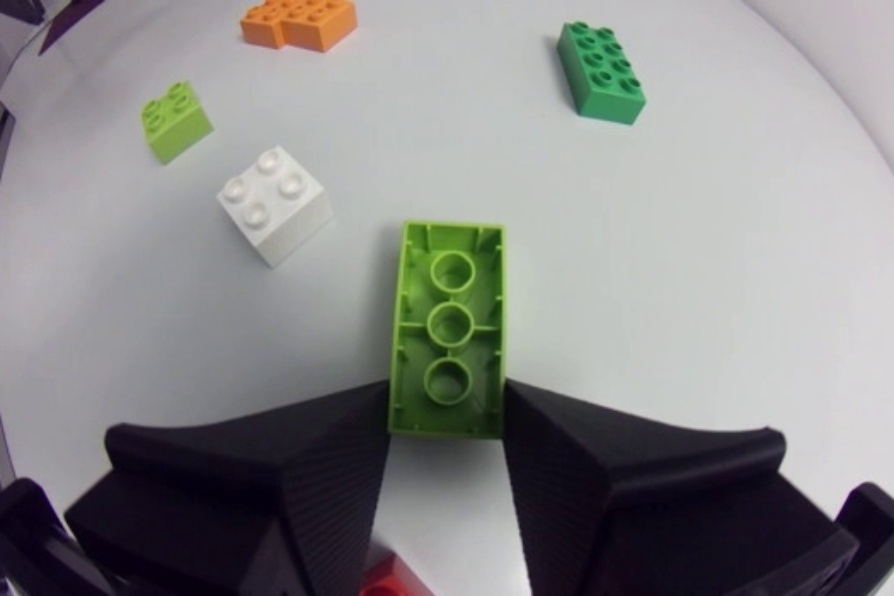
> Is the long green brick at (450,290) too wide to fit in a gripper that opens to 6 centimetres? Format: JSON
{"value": false}
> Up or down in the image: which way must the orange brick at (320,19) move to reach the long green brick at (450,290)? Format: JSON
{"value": "down"}
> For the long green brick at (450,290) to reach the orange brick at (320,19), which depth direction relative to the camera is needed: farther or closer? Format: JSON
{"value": "farther"}
